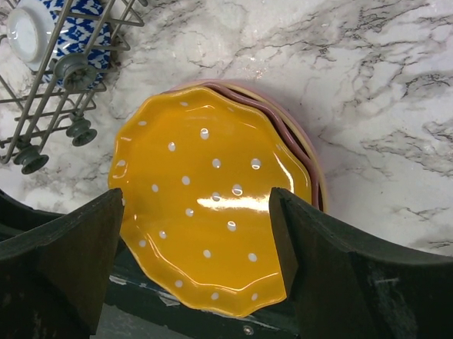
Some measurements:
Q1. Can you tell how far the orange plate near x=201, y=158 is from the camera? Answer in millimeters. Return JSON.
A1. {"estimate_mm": 255}

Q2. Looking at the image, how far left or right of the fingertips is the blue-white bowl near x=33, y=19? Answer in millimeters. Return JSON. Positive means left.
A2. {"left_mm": 154}

